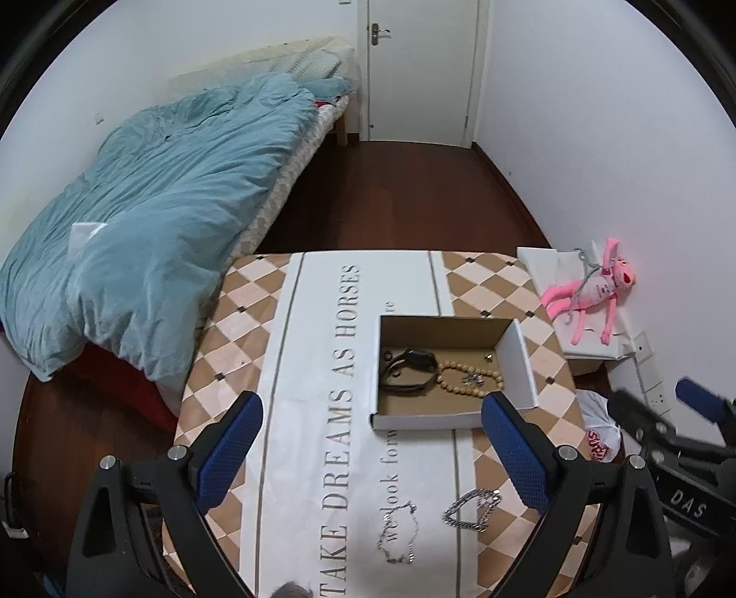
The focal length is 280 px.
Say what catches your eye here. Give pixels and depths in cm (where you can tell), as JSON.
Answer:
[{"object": "pink plush toy", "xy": [594, 290], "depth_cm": 66.5}, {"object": "open cardboard box", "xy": [522, 364], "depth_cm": 28.8}, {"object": "tiny ring", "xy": [489, 355]}, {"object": "table", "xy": [258, 331], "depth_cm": 38.9}, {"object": "black strap bracelet", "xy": [410, 375]}, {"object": "beige bead bracelet", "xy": [469, 377]}]

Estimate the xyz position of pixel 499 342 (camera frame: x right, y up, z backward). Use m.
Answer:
(0.175, -0.040, -0.353)

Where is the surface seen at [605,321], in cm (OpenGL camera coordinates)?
(74.2, -2.6, -66.1)

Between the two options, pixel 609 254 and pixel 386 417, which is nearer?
pixel 386 417

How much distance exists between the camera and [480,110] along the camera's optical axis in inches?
64.99

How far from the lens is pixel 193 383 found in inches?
13.19

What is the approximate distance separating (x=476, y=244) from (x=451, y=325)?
3.326ft

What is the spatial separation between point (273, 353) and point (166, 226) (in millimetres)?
257

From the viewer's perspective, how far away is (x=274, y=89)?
3.280 ft

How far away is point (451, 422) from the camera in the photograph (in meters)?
0.272

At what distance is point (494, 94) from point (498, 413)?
7.034 ft

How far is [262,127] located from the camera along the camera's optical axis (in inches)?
26.16

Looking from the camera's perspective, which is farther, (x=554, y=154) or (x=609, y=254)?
(x=554, y=154)

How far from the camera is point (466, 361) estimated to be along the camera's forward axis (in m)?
0.360

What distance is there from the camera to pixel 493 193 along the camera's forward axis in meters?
1.518

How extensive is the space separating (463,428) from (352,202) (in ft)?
4.364

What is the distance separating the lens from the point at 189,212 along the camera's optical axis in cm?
37.1
